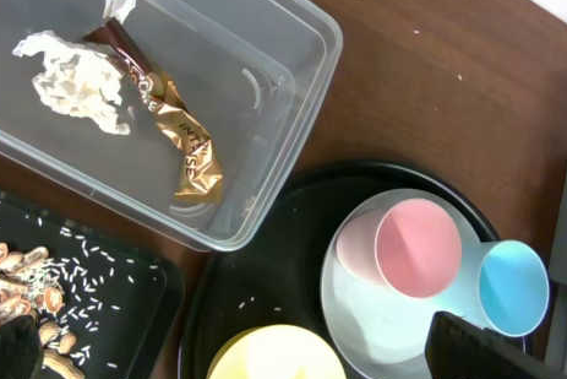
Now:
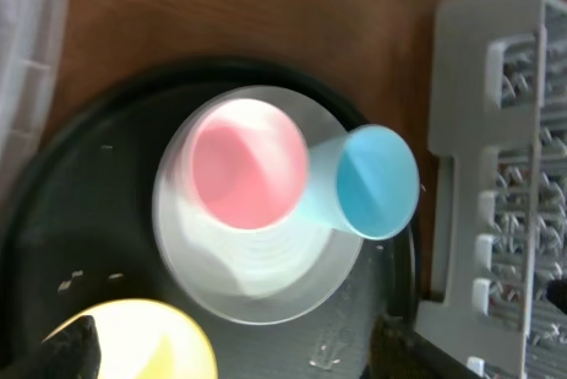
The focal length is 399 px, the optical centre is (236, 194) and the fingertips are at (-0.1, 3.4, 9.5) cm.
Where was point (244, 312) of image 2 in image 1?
[370, 370]
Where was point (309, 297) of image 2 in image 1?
[423, 375]
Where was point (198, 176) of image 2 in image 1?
[379, 242]
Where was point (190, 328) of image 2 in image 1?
[334, 360]
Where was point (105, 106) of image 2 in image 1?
[304, 179]
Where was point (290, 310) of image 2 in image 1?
out of view
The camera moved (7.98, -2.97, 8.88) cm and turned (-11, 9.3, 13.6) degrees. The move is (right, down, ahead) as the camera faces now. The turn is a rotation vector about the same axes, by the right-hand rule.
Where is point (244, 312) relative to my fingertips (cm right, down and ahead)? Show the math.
Same point in image 1: (370, 370)
Lens distortion: small
Without the rotation = (370, 370) rotated by (11, -9.3, -13.6) degrees = (321, 255)
Disparity in x = 321 - 244 = 77 px
Pixels from centre = 321 - 236 = 85 px
Depth = (focal length * move right - pixels from centre * move ahead) / disparity = (399 * 7.98 - 85 * 8.88) / 77 = (3184.02 - 754.8) / 77 = 2429.22 / 77 = 31.5 cm
Right of the camera = (x - centre x) * depth / focal length = (244 - 236) * 31.5 / 399 = 0.6 cm
Down from the camera = (y - centre y) * depth / focal length = (312 - 194) * 31.5 / 399 = 9.3 cm
From the fingertips = (right, down, depth) - fingertips = (0.6, 9.3, 31.5) - (-0.1, 3.4, 9.5) = (0.7, 5.9, 22.0) cm
Is that point where the fingertips would close? no
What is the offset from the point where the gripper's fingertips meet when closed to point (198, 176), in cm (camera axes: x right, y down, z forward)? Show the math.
Same point in image 1: (379, 242)
Lens distortion: small
Without the rotation = (379, 242) rotated by (11, -9.3, -13.6) degrees = (308, 139)
Disparity in x = 308 - 198 = 110 px
Pixels from centre = 308 - 236 = 72 px
Depth = (focal length * move right - pixels from centre * move ahead) / disparity = (399 * 7.98 - 72 * 8.88) / 110 = (3184.02 - 639.36) / 110 = 2544.66 / 110 = 23.1 cm
Right of the camera = (x - centre x) * depth / focal length = (198 - 236) * 23.1 / 399 = -2.2 cm
Down from the camera = (y - centre y) * depth / focal length = (176 - 194) * 23.1 / 399 = -1.0 cm
From the fingertips = (right, down, depth) - fingertips = (-2.2, -1.0, 23.1) - (-0.1, 3.4, 9.5) = (-2.1, -4.4, 13.6) cm
Is that point where the fingertips would close? no
